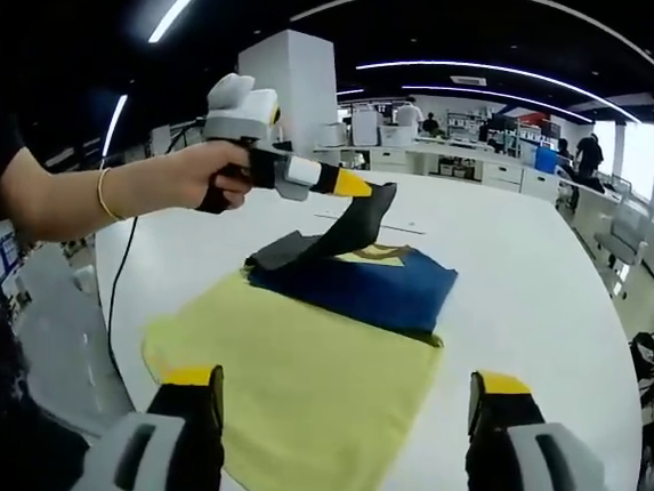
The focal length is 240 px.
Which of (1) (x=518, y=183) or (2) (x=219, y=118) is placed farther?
(1) (x=518, y=183)

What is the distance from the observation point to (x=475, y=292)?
30.5cm

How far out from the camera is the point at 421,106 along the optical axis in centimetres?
584.3

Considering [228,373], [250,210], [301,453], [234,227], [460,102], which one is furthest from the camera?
[460,102]

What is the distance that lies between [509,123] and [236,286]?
20.208ft

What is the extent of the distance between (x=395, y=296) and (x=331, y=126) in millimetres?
2631

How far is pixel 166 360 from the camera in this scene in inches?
9.54

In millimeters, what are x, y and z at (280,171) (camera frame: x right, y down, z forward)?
(-42, -66, 205)

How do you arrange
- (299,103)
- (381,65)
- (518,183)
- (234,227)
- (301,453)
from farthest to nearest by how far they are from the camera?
(381,65)
(299,103)
(518,183)
(234,227)
(301,453)

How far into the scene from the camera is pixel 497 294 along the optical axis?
0.29 meters

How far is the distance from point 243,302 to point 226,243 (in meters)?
0.25

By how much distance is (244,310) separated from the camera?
0.33 m

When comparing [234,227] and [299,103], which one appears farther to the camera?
[299,103]

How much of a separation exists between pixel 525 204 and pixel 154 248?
4.034ft

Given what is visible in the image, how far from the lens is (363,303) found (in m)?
0.32

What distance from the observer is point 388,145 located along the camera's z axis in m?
2.29

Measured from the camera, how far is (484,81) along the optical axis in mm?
4036

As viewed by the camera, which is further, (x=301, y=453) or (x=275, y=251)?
(x=275, y=251)

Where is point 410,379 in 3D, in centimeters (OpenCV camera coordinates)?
(8.3, 13.5, 20.5)

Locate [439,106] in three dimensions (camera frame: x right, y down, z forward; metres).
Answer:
(3.167, -4.088, 5.588)

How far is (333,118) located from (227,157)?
3.42 m

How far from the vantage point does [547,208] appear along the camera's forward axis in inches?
23.83

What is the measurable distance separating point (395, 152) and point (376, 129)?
0.34 metres
